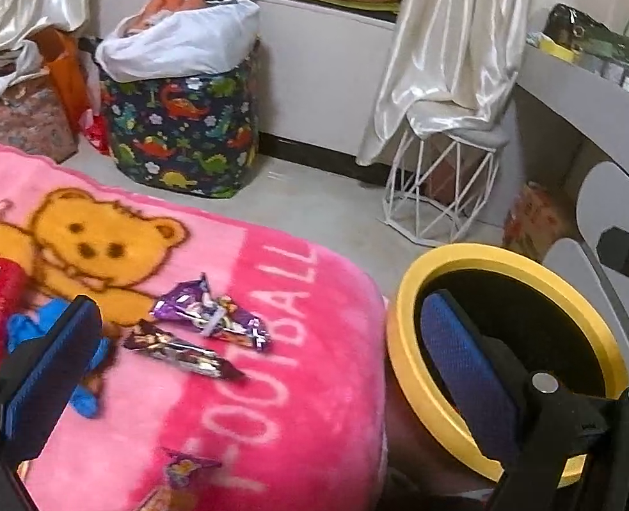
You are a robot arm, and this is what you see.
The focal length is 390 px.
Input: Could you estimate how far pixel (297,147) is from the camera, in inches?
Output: 59.8 in.
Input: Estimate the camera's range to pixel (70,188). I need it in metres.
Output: 0.338 m.
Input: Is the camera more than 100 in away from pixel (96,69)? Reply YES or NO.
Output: NO.
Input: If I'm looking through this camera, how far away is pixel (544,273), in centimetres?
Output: 39.8 cm.
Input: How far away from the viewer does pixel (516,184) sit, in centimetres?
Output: 141.2 cm.
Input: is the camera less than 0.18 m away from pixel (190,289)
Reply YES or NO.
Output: NO.
